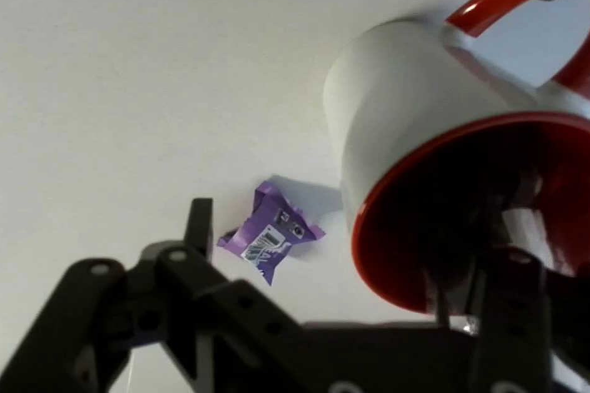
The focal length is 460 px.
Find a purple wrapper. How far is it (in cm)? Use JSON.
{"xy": [276, 228], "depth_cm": 27.2}
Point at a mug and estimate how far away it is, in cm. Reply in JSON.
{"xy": [426, 109], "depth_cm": 14.9}
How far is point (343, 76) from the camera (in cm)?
21.4
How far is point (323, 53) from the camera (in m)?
0.231
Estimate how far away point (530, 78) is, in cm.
24.0
